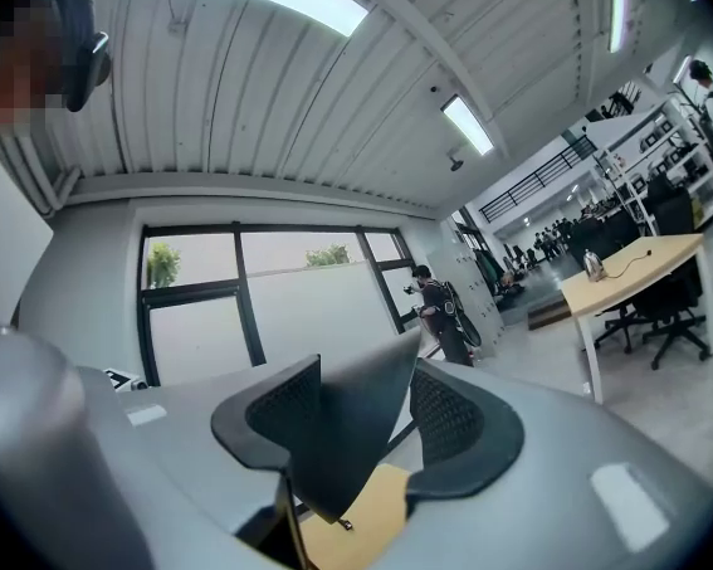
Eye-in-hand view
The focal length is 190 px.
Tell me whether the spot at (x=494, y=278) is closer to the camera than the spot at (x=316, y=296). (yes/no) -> no
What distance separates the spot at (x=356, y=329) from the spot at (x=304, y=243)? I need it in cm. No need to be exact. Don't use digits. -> one hundred twenty-one centimetres
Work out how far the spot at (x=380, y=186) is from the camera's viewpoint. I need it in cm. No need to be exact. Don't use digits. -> two hundred fifty-five centimetres
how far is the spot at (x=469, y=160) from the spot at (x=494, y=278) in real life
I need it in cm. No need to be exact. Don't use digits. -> two hundred forty-three centimetres
